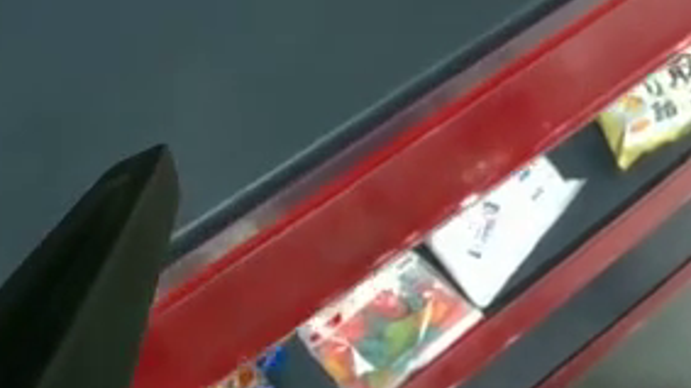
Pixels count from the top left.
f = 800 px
(1) Distance of the spot at pixel 30,201 from the lens? Use meters.
Solution: 0.230m
(2) Is the spot at pixel 460,101 set back farther from the camera than the spot at pixel 509,318?
Solution: no
(3) Do you think the spot at pixel 357,176 or the spot at pixel 470,328 is closer to the camera?
Solution: the spot at pixel 357,176
